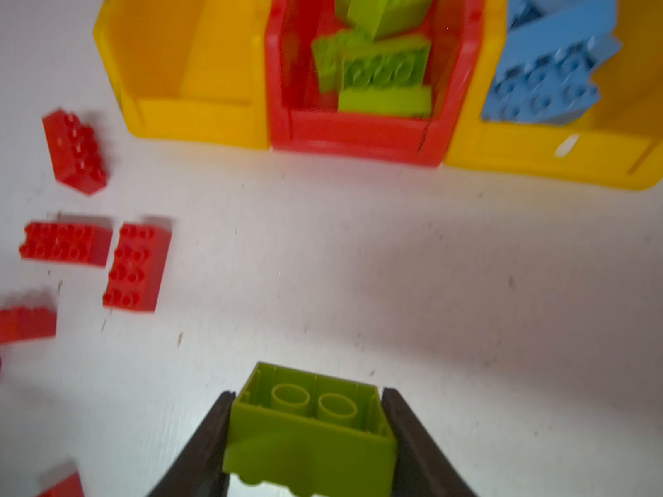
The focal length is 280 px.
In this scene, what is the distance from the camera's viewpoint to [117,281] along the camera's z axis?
198 mm

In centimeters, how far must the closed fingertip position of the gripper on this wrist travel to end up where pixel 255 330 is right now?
12.4

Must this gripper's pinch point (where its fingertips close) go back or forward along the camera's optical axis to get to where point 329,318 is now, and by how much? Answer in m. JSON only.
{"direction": "forward", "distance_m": 0.114}

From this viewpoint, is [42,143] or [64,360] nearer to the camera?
[64,360]

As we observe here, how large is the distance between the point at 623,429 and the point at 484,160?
175mm

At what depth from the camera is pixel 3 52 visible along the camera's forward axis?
0.273 metres

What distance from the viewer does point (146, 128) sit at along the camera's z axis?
21.1 centimetres

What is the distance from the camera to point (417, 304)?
8.17 inches

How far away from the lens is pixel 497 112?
198 millimetres

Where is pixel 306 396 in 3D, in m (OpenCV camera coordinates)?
(-0.009, 0.048, 0.097)

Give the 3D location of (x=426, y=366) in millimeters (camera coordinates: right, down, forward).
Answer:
(64, 76, 200)

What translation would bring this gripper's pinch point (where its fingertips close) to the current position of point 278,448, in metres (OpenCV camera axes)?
(-0.005, 0.004, -0.014)

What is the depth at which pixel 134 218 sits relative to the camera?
0.230 m

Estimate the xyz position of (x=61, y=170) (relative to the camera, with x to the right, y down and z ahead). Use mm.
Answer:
(-223, -61, 207)

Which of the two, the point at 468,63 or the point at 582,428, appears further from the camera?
the point at 582,428

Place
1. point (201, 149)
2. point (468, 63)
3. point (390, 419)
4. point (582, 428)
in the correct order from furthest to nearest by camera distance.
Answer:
point (201, 149), point (582, 428), point (468, 63), point (390, 419)

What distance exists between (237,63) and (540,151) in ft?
0.814

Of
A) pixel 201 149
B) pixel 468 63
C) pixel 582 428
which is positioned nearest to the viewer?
pixel 468 63

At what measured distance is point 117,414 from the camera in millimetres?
199

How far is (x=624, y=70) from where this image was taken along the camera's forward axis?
20.9 cm

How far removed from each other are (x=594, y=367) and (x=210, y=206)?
0.292 meters

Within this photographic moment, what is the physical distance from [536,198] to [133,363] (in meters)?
0.328

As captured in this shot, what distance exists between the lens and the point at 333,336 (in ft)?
0.673

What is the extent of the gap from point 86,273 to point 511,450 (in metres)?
0.341

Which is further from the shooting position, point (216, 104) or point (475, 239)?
point (475, 239)

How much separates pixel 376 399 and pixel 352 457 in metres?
0.021

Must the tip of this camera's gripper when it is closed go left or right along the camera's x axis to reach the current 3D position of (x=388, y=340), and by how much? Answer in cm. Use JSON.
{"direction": "right", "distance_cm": 5.0}
